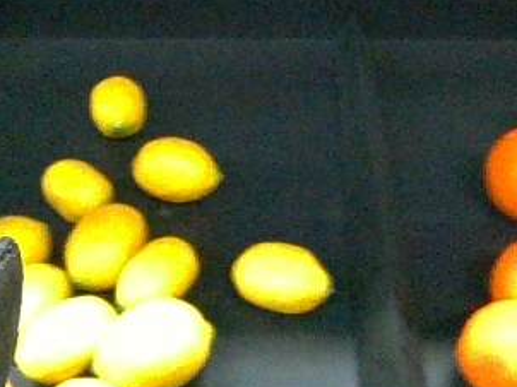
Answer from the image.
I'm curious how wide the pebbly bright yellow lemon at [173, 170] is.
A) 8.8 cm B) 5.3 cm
A)
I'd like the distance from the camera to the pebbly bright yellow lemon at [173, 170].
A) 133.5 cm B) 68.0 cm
B)
